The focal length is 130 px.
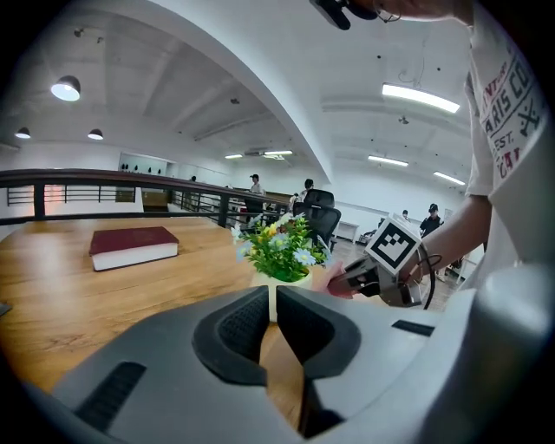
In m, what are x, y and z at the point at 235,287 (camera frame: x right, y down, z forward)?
(-0.086, 0.144, 0.264)

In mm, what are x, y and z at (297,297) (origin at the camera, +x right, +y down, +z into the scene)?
(15, 53, 83)

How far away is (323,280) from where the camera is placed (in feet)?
0.901

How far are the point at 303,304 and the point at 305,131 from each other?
102.19 inches

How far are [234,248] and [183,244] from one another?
0.183m

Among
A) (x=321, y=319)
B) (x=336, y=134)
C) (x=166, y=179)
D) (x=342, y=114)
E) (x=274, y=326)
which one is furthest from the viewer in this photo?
(x=336, y=134)

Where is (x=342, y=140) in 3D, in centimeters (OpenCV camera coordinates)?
(222.3, -271.9, 363.6)

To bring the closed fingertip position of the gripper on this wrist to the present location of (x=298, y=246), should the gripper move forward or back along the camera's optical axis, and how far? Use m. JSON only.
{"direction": "forward", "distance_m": 0.094}

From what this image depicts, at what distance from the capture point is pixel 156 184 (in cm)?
60.4

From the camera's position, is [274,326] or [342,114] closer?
[274,326]

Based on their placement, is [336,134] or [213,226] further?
[336,134]

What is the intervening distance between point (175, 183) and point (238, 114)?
4.089 meters

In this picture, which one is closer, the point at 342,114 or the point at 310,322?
the point at 310,322

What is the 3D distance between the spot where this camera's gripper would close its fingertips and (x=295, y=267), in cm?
9.4

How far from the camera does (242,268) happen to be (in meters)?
0.351

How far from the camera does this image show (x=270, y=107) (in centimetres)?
136.2

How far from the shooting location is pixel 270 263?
19.8cm

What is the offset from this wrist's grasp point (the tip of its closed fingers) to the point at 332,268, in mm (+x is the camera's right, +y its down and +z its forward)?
(124, 53, 166)

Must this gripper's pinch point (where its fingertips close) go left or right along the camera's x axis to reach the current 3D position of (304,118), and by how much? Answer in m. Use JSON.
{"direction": "right", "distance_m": 0.511}

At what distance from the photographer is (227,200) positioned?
3.699ft

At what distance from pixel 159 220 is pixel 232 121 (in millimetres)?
4735

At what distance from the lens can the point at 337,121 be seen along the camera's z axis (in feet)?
9.358

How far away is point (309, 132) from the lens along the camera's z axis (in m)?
2.135

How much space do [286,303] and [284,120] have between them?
2171 millimetres

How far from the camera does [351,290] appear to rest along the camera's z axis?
0.216 meters

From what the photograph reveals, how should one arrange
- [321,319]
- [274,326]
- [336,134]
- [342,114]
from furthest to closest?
1. [336,134]
2. [342,114]
3. [274,326]
4. [321,319]

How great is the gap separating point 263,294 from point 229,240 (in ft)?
1.592
